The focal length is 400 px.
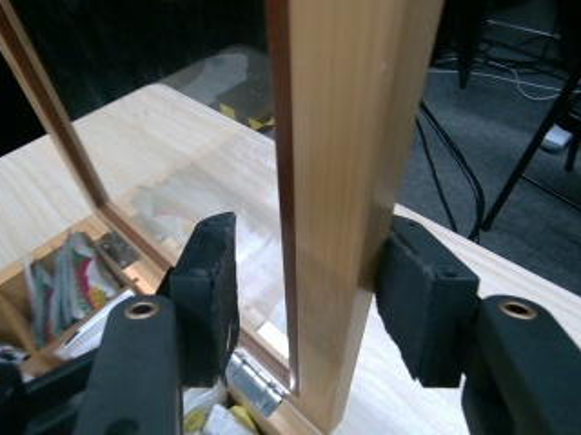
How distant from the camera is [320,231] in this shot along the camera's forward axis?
84 mm

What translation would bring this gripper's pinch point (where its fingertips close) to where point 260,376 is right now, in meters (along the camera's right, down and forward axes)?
(-0.019, 0.079, 0.099)

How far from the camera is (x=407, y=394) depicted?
27.6 centimetres

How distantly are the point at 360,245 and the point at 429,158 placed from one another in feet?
4.632

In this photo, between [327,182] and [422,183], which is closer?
[327,182]

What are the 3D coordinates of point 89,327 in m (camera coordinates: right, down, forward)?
(-0.122, 0.067, 0.233)

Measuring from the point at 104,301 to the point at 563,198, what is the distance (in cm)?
126.2

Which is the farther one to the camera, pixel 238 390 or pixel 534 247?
pixel 534 247

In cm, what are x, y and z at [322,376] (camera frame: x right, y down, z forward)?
(1.1, 5.7, 14.1)

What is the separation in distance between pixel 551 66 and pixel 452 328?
2.129 metres

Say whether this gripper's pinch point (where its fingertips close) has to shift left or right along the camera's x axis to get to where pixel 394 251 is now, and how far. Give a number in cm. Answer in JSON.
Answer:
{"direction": "right", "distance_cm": 1.9}

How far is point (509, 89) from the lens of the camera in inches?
65.96

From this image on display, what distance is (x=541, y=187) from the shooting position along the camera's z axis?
117.2cm

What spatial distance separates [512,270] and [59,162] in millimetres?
494

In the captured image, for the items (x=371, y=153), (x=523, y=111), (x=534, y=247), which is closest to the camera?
(x=371, y=153)

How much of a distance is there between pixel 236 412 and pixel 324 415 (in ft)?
0.237

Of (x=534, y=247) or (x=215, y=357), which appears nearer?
(x=215, y=357)

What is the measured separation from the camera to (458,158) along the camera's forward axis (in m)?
1.380

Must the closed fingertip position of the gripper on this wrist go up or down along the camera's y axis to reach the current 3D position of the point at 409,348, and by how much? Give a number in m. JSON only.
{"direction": "down", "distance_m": 0.021}

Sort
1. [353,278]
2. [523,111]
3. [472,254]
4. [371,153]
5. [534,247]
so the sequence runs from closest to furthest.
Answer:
[371,153] < [353,278] < [472,254] < [534,247] < [523,111]

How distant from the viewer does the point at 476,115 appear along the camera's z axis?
5.133 ft

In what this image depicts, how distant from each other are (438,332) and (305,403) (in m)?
0.123

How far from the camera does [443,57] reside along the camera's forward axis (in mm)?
1879

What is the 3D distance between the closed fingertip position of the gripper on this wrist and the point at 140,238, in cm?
18.4

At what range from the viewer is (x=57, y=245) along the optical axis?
0.274 m

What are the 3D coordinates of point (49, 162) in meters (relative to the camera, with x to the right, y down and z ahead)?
(-0.291, -0.067, 0.460)

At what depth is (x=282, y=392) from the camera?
204 mm
